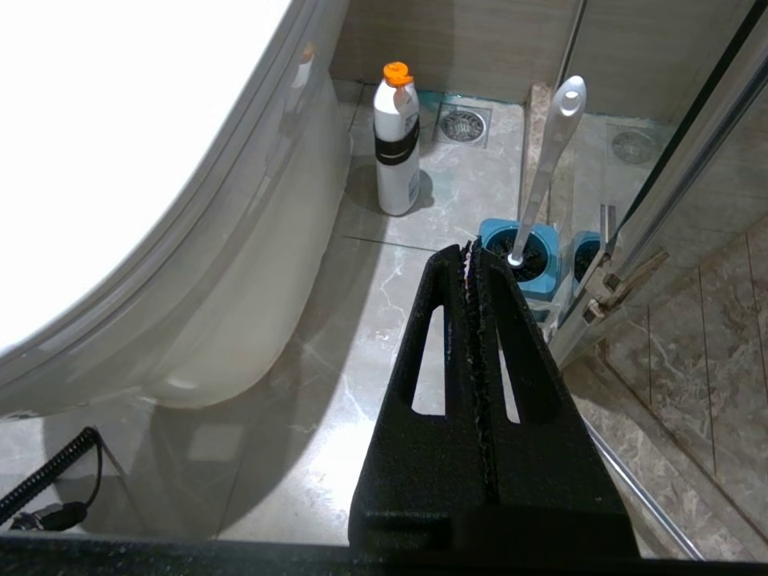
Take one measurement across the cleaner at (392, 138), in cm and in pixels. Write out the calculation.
Physical size ~ 6.0 cm
Edges: (375, 139), (418, 138)
Size in the image = sqrt((418 - 375)**2 + (139 - 138)**2) = 43 px
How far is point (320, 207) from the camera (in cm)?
76.1
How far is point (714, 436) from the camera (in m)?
0.64
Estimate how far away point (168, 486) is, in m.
0.65
